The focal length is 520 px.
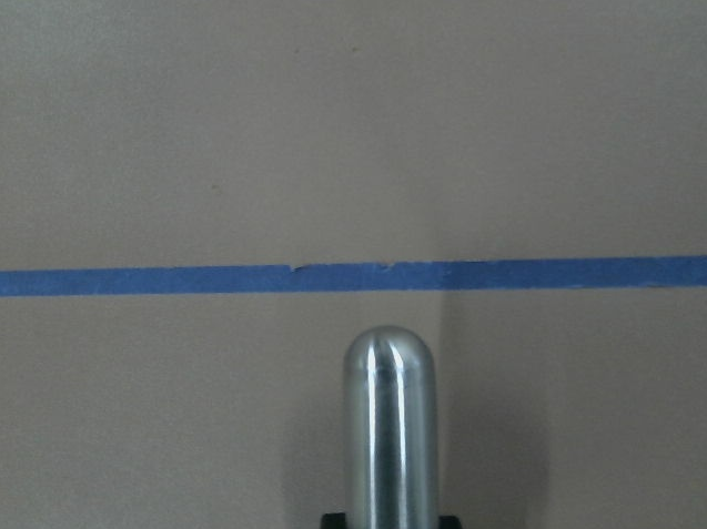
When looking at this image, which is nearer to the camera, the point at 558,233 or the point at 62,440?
the point at 558,233

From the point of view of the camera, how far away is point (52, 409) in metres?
0.191

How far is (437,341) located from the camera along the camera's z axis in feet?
0.567

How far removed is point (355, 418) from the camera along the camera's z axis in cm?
16.1

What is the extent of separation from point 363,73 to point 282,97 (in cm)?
3.0

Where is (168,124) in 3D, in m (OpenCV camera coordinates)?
(-0.069, -0.052, 0.192)

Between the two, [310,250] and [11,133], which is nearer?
[310,250]

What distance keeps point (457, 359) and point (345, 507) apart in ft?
0.191

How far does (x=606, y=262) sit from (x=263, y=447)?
0.131 meters

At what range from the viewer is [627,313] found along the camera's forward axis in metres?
0.165

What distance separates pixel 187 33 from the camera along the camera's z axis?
0.194m

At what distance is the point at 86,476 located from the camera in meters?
0.188

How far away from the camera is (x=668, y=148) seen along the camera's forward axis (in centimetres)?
16.7

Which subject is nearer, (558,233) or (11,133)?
(558,233)

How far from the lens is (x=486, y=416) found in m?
0.169

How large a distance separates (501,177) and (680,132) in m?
0.058

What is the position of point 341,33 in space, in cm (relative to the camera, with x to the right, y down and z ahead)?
(-0.4, -8.3, 18.5)

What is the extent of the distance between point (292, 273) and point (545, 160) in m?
0.094

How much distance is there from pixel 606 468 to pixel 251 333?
0.409 ft

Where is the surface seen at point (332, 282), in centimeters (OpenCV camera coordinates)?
(-0.7, 0.6, 18.0)

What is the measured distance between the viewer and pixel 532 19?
0.176 metres
